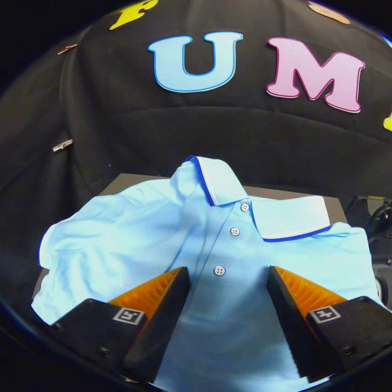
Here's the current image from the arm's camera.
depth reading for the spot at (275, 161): 66 cm
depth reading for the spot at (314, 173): 63 cm
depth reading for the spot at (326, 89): 37 cm
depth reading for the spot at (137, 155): 83 cm
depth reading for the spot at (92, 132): 75 cm
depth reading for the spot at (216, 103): 56 cm
